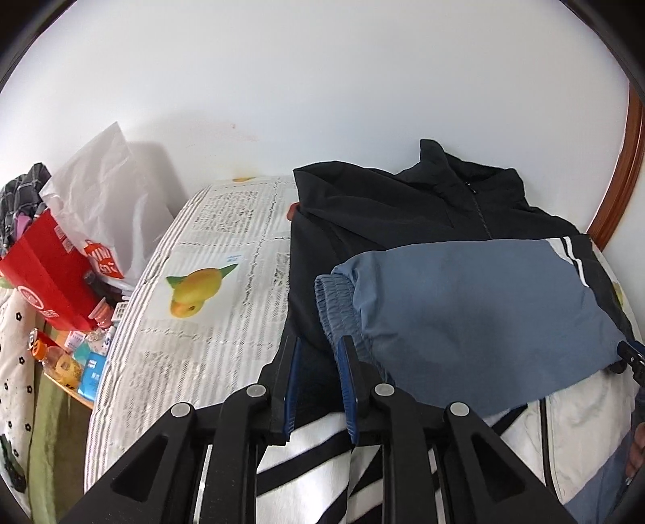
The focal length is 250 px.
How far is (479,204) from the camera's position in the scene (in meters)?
0.303

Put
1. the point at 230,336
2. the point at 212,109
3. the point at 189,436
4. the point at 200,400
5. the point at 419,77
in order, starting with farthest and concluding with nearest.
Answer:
the point at 212,109 → the point at 419,77 → the point at 230,336 → the point at 200,400 → the point at 189,436

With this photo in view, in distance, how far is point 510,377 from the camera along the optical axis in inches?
4.80

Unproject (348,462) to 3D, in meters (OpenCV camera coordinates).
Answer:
(0.017, 0.107, 0.115)

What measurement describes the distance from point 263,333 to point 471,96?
412 mm

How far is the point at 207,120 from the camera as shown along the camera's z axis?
0.947ft

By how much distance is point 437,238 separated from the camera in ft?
0.798

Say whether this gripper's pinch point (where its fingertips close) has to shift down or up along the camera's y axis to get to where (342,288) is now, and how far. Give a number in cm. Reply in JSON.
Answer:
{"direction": "up", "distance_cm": 2.8}

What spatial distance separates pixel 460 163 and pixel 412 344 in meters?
0.324

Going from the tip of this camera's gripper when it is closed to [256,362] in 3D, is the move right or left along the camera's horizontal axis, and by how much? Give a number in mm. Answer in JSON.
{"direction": "left", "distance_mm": 48}

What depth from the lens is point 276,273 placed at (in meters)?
0.235

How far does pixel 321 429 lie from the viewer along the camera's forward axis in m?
0.133

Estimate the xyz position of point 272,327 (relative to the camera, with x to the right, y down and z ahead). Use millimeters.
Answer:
(-38, 41, 201)

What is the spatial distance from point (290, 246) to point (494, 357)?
0.656 ft

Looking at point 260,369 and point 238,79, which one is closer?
point 260,369

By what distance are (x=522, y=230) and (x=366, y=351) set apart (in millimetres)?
325

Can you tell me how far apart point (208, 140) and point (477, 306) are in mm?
401

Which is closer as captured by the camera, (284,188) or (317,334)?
(317,334)

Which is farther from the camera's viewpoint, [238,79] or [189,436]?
[238,79]

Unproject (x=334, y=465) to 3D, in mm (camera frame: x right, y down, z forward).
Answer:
(9, 108, 114)

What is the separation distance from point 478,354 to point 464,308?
0.110 feet

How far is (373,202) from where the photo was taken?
259 mm

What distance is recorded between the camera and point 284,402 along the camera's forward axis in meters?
0.073

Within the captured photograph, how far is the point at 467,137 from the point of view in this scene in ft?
0.942

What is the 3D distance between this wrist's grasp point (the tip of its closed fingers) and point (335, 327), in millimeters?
25

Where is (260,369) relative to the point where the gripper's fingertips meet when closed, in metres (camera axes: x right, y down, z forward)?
(-0.044, 0.034, 0.047)

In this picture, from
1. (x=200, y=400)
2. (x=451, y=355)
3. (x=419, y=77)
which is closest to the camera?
(x=451, y=355)
